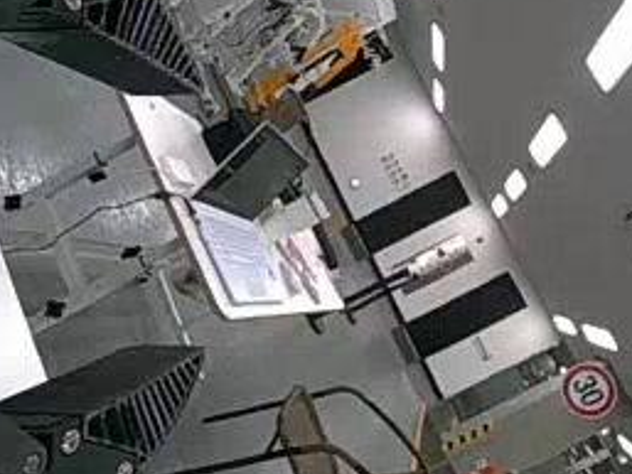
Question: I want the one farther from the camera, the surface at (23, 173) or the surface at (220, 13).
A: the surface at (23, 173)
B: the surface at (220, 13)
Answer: B: the surface at (220, 13)

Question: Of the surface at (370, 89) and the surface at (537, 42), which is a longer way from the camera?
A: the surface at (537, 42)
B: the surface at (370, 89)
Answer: B: the surface at (370, 89)

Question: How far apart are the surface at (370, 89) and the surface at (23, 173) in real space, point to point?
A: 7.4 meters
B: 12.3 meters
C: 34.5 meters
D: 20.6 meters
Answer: A: 7.4 meters

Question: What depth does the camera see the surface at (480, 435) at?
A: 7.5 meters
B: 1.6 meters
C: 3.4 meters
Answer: A: 7.5 meters

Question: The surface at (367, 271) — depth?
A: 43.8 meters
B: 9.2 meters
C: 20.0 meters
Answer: B: 9.2 meters

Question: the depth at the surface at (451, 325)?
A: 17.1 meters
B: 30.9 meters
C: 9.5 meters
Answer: C: 9.5 meters

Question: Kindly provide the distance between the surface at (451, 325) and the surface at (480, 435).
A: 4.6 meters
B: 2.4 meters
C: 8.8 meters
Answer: B: 2.4 meters

